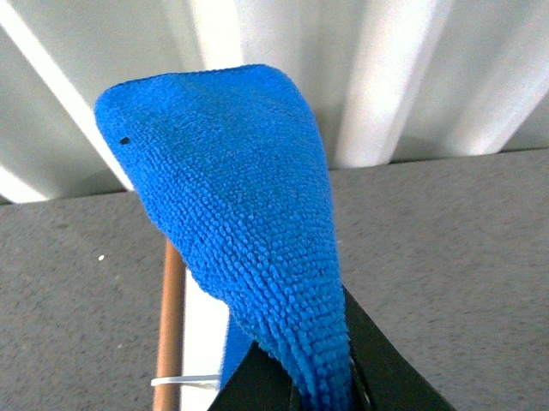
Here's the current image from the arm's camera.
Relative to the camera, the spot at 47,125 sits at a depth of 397 millimeters.
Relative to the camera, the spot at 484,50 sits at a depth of 356 millimeters.
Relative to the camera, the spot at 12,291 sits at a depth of 382 millimeters.
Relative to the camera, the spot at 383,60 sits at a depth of 317 millimeters.
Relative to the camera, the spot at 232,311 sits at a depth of 73 millimeters.
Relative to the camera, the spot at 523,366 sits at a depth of 319 millimeters.
